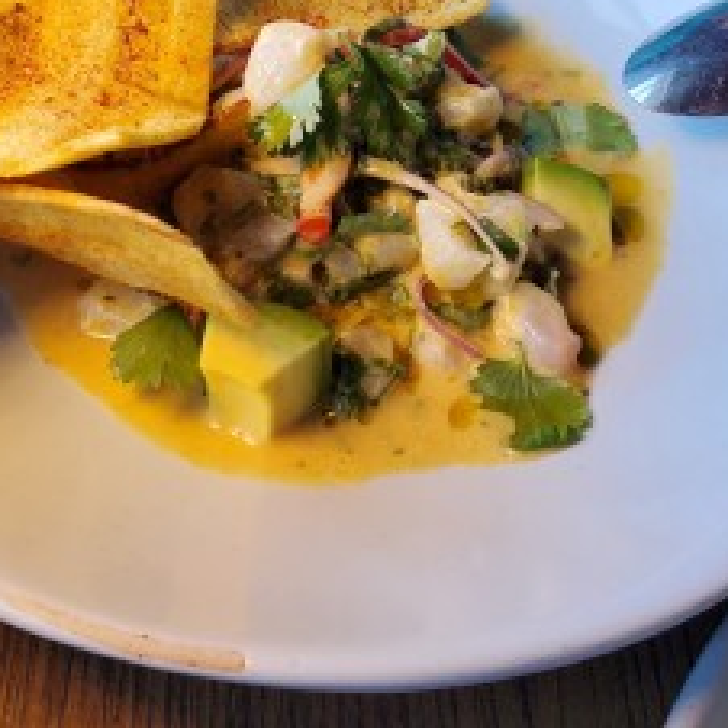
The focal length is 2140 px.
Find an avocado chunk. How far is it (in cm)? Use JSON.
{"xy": [265, 372], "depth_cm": 45.4}
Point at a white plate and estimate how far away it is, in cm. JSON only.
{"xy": [410, 542], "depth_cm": 43.3}
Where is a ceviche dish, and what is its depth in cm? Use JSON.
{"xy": [175, 153], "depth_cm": 51.0}
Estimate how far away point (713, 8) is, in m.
0.549
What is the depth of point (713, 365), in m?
0.468
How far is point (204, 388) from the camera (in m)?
0.467
